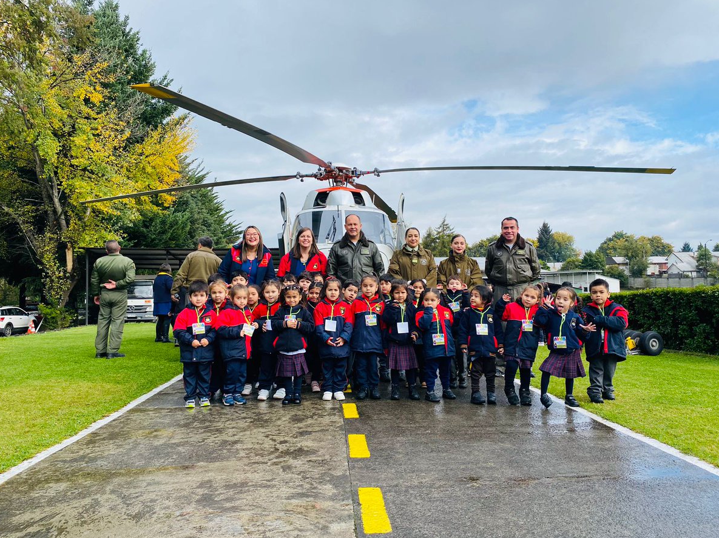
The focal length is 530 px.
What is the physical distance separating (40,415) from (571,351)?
5925mm

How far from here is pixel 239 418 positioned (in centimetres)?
565

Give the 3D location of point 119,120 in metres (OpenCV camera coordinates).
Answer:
(-11.85, -7.34, 26.17)

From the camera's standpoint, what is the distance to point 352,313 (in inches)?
270

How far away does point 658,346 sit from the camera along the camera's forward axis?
1132 cm

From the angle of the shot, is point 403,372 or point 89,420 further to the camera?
point 403,372

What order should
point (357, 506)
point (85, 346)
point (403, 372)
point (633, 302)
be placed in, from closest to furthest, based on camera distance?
point (357, 506) → point (403, 372) → point (85, 346) → point (633, 302)

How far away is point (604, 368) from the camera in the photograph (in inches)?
256

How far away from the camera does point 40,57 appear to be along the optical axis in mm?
13179

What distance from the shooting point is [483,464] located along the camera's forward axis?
4.09 metres

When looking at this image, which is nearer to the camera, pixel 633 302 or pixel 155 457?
pixel 155 457

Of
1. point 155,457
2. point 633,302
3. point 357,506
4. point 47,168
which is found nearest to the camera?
point 357,506

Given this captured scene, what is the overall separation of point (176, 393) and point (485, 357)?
403 centimetres

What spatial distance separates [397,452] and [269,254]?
409 centimetres

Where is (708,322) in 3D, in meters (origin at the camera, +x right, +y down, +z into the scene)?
(7.49, 1.14, 11.41)

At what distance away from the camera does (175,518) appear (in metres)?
3.17

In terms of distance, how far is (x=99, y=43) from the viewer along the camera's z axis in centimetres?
2769

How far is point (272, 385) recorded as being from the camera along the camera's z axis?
6850mm

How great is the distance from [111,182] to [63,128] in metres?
2.99

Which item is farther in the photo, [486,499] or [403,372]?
[403,372]

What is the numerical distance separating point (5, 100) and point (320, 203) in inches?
449

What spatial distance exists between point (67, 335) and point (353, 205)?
32.7ft

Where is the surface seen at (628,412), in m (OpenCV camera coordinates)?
(2.94, 1.57, 5.79)
